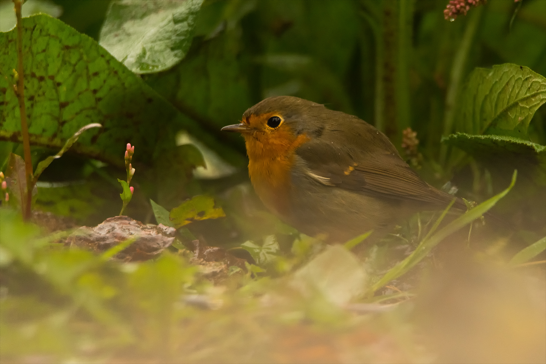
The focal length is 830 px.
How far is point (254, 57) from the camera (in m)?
0.548
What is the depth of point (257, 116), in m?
0.449
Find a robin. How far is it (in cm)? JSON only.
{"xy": [330, 170], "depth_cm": 43.3}
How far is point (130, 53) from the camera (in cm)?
43.8
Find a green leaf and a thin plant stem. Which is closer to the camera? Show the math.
Green leaf: pixel (441, 237), depth ≈ 36.2 cm
Thin plant stem: pixel (458, 75), depth ≈ 50.7 cm
Compare the depths: 36.2 < 50.7
Closer: green leaf
